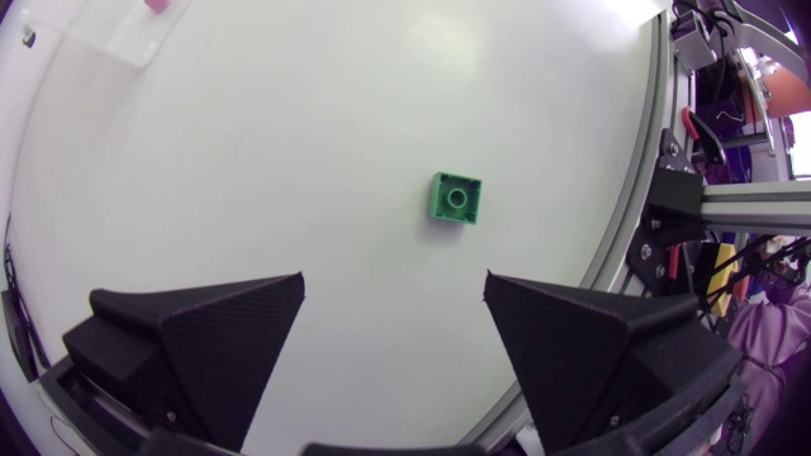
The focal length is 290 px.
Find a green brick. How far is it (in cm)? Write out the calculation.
Position in the image: (454, 189)
Edges: (451, 221), (458, 176)
Span in the image = √((458 - 451)² + (221 - 176)²) = 46 px
Real span ≈ 3.3 cm
Distance from the camera = focal length · real span / span in the image = 290 · 3.3 / 46 = 20.8 cm
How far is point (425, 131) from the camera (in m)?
0.21
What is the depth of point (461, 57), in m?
0.22
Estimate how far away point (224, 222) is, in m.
0.20
